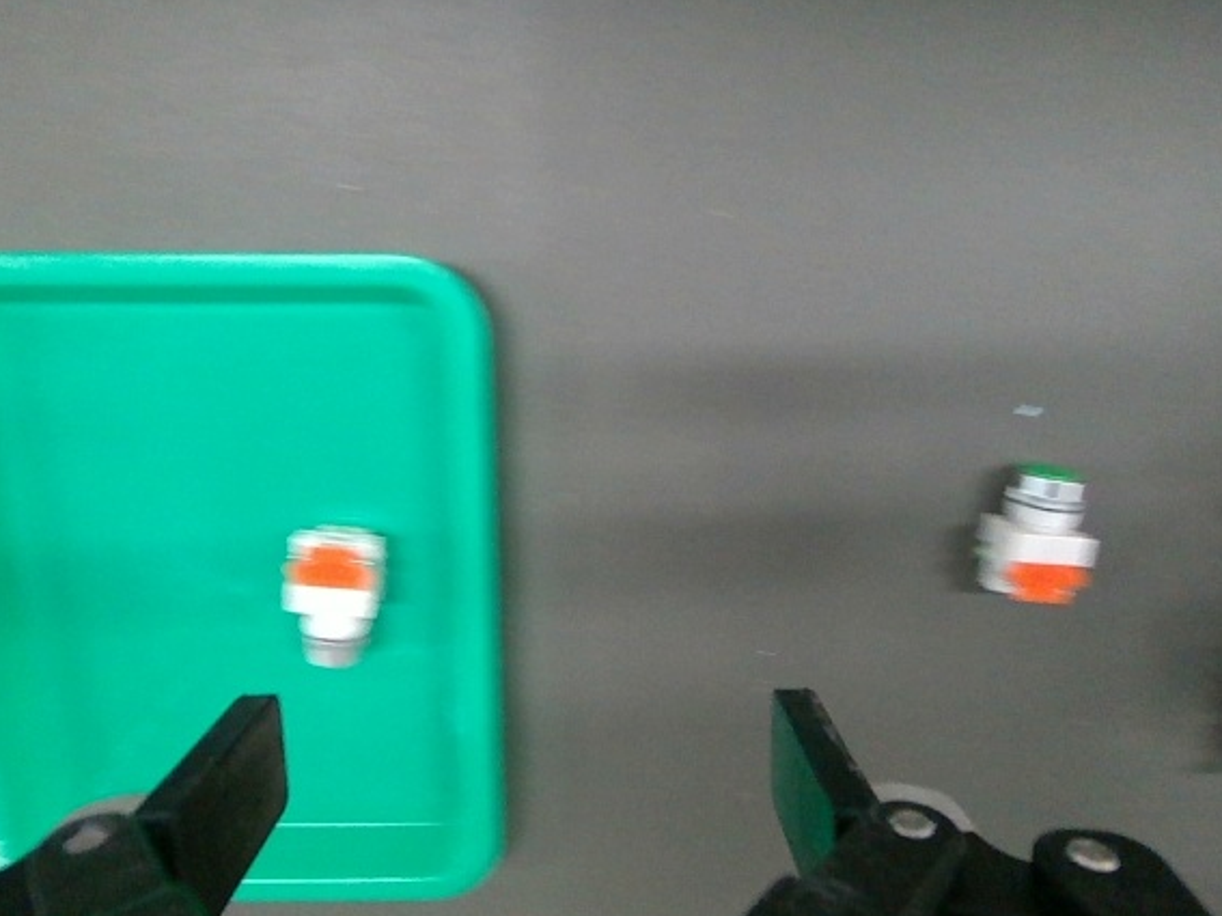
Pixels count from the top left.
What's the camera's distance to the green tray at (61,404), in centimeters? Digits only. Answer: 39.5
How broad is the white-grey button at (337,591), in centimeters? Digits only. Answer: 4.5
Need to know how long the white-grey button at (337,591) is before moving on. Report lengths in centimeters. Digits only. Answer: 6.7
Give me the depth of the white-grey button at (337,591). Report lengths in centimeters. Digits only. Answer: 38.8
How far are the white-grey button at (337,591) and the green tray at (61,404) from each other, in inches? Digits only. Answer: 6.3
